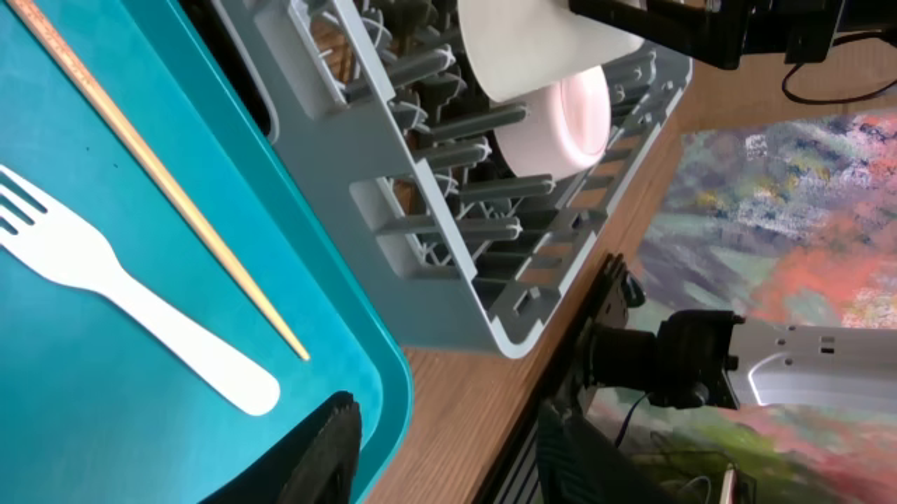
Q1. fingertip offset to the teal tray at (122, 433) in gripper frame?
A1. 14.6 centimeters to the left, 8.9 centimeters down, 7.4 centimeters forward

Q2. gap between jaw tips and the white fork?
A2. 18.0 centimeters

